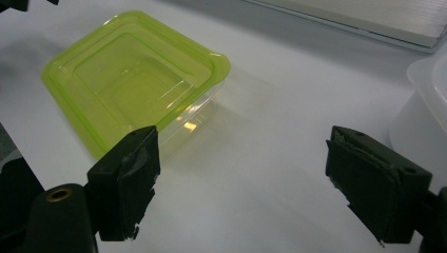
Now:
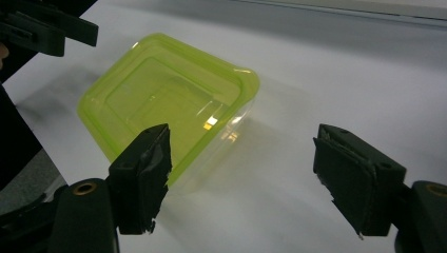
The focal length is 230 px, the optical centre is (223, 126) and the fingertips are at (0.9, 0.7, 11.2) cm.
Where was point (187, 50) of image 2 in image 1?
[164, 29]
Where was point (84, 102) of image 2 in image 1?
[51, 69]
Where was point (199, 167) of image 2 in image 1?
[163, 142]
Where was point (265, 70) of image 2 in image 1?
[234, 58]
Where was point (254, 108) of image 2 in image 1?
[221, 93]
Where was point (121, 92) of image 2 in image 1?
[92, 65]
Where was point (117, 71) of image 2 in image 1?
[90, 42]
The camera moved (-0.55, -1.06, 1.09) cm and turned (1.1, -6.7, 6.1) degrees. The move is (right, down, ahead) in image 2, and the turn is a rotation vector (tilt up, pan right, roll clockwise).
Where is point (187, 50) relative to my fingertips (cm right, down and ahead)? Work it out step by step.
Same point in image 1: (164, 29)
Lens distortion: small
Without the rotation = (164, 29) rotated by (-1.1, 6.7, -6.1) degrees = (183, 42)
Parallax in y = 42 - 50 = -8 px, too small to triangulate
Estimated depth ≈ 20.4 cm
Right of the camera = (x - centre x) × depth / focal length = (187 - 223) × 20.4 / 230 = -3.2 cm
Down from the camera = (y - centre y) × depth / focal length = (50 - 126) × 20.4 / 230 = -6.7 cm
From the fingertips = (right, down, depth) - fingertips = (-3.2, -6.7, 20.4) - (0.9, 0.7, 11.2) = (-4.1, -7.4, 9.2) cm
Would closing now pinch that exact spot? no
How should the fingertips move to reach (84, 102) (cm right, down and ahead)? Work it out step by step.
Same point in image 1: (51, 69)
Lens distortion: small
Without the rotation = (51, 69) rotated by (-1.1, 6.7, -6.1) degrees = (86, 94)
Parallax in y = 94 - 102 = -8 px, too small to triangulate
Estimated depth ≈ 21.0 cm
Right of the camera = (x - centre x) × depth / focal length = (84 - 223) × 21.0 / 230 = -12.7 cm
Down from the camera = (y - centre y) × depth / focal length = (102 - 126) × 21.0 / 230 = -2.2 cm
From the fingertips = (right, down, depth) - fingertips = (-12.7, -2.2, 21.0) - (0.9, 0.7, 11.2) = (-13.6, -2.9, 9.8) cm
Would closing now pinch that exact spot? no
